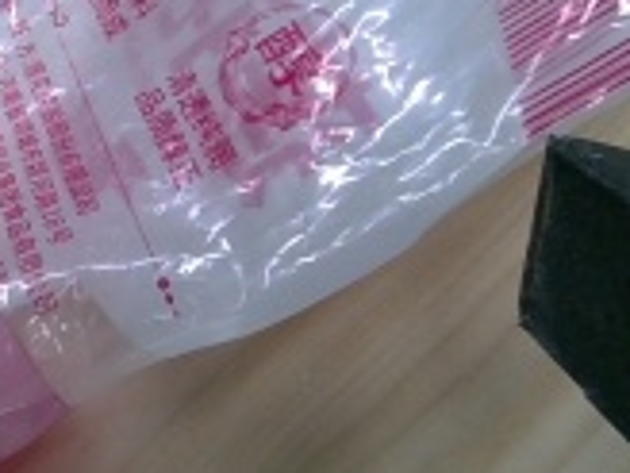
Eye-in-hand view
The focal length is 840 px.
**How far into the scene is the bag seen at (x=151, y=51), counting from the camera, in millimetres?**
127 millimetres, roughly.

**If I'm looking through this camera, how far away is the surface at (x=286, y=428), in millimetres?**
134 millimetres from the camera.

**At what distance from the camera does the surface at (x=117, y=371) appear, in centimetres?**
Looks like 11 centimetres.

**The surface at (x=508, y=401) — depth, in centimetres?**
About 14 centimetres.

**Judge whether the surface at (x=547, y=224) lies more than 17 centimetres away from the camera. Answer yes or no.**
no

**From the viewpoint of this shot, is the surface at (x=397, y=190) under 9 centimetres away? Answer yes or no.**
no

